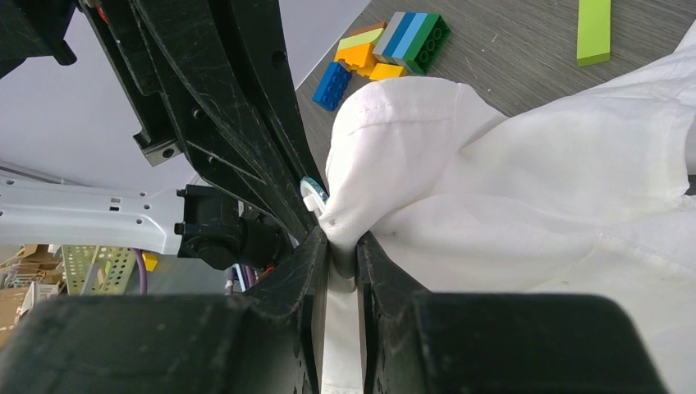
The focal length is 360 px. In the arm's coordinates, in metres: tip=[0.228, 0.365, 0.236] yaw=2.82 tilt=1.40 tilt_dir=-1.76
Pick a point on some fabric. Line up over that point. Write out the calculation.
Fabric: pixel (528, 203)
Spot straight below the gripper: (499, 309)
Offset right in the image ≈ 0.054 m
Offset up in the image ≈ 0.054 m
Image right, in the arm's axes = (cos(yaw), sin(yaw)) = (cos(2.82), sin(2.82)) = (-0.949, 0.316)
Image up, in the arm's axes = (-sin(yaw), cos(yaw)) = (-0.316, -0.949)
Move = offset right × image right + offset up × image up = 0.054 × (-0.949, 0.316) + 0.054 × (-0.316, -0.949) = (-0.068, -0.034) m
Goal = tip + move = (0.228, 0.365) + (-0.068, -0.034) = (0.160, 0.331) m
Distance to move = √((-0.068)² + (-0.034)²) = 0.076 m
Lined up to begin with (within 0.02 m)? 0.076 ≥ 0.02, so no
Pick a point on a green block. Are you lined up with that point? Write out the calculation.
Green block: pixel (595, 33)
Spot straight below the gripper: (499, 309)
Offset right in the image ≈ 0.135 m
Offset up in the image ≈ 0.225 m
Image right, in the arm's axes = (cos(yaw), sin(yaw)) = (cos(2.82), sin(2.82)) = (-0.949, 0.316)
Image up, in the arm's axes = (-sin(yaw), cos(yaw)) = (-0.316, -0.949)
Move = offset right × image right + offset up × image up = 0.135 × (-0.949, 0.316) + 0.225 × (-0.316, -0.949) = (-0.199, -0.171) m
Goal = tip + move = (0.228, 0.365) + (-0.199, -0.171) = (0.029, 0.194) m
Distance to move = √((-0.199)² + (-0.171)²) = 0.262 m
Lined up (within 0.02 m)? 0.262 ≥ 0.02, so no
